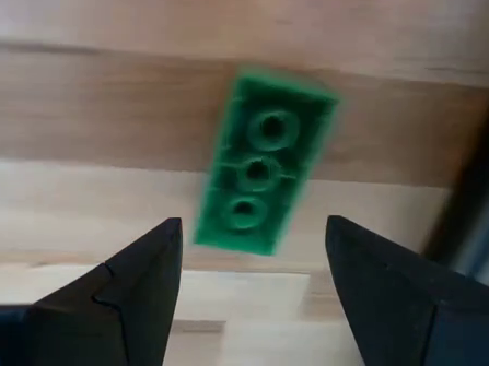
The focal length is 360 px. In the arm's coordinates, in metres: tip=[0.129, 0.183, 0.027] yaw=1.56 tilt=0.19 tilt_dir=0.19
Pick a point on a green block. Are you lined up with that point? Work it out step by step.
Green block: pixel (277, 121)
Where the gripper would land: (251, 189)
Offset right in the image ≈ 0.007 m
Offset up in the image ≈ 0.025 m
Image right, in the arm's axes = (cos(yaw), sin(yaw)) = (cos(1.56), sin(1.56)) = (0.011, 1.000)
Image up, in the arm's axes = (-sin(yaw), cos(yaw)) = (-1.000, 0.011)
Move = offset right · image right + offset up · image up = 0.007 · (0.011, 1.000) + 0.025 · (-1.000, 0.011) = (-0.025, 0.007) m
Target = tip + move = (0.129, 0.183) + (-0.025, 0.007) = (0.104, 0.190) m
Distance to move = √((-0.025)² + 0.007²) = 0.026 m
Lined up (within 0.02 m)? 0.026 ≥ 0.02, so no
